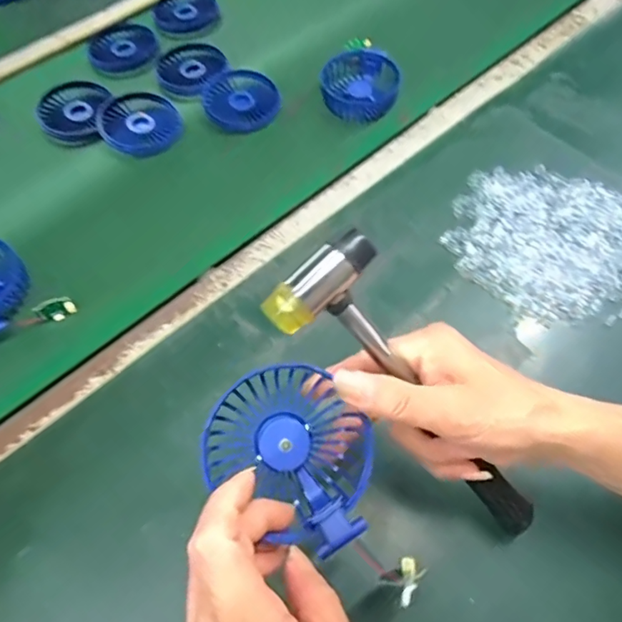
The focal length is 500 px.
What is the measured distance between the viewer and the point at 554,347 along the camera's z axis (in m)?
0.420

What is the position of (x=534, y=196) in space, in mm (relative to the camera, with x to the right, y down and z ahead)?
(218, -112, 484)

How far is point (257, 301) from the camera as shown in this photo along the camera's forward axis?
44.4 centimetres

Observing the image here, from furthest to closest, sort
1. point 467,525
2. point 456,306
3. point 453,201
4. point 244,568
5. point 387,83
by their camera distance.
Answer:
point 387,83 → point 453,201 → point 456,306 → point 467,525 → point 244,568

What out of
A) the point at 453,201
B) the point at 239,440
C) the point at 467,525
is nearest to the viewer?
the point at 239,440

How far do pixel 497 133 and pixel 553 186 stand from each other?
0.286ft

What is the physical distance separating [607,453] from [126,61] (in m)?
0.649

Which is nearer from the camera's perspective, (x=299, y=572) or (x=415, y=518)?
(x=299, y=572)

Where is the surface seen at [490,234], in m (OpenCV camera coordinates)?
(0.167, -0.071, 0.463)

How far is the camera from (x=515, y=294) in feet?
1.432

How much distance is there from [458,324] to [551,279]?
9.2cm

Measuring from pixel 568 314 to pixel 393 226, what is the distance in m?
0.173

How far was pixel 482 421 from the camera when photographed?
0.246 m

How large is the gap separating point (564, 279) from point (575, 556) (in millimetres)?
222

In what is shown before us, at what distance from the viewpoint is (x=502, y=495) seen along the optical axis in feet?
1.063

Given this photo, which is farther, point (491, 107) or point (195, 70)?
point (195, 70)

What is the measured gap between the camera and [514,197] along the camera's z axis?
0.483 meters

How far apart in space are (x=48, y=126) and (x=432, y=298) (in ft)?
1.490

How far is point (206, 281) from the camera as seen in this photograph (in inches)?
18.06

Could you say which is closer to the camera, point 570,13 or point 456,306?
point 456,306

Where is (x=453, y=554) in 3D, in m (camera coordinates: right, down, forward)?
(0.106, 0.181, 0.369)

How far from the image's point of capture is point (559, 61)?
591 mm

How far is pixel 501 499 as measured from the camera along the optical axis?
324mm
